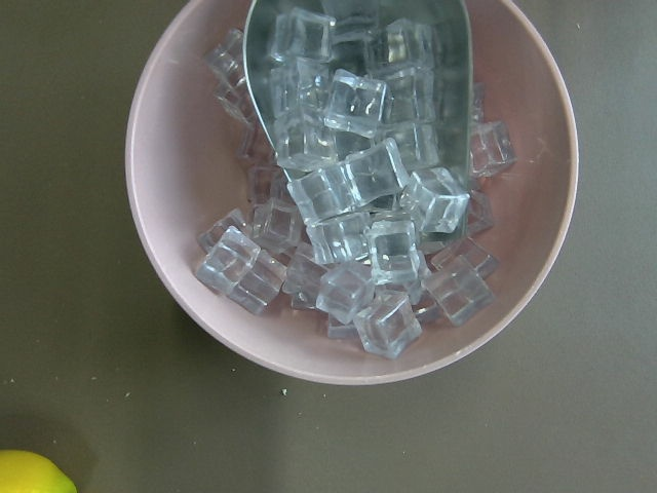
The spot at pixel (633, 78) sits 12.4 inches from the camera.
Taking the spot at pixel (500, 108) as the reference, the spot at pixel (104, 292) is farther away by 2.0 inches.
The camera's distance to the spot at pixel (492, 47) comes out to 9.3 inches.
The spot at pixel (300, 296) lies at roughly 10.2 inches from the camera.
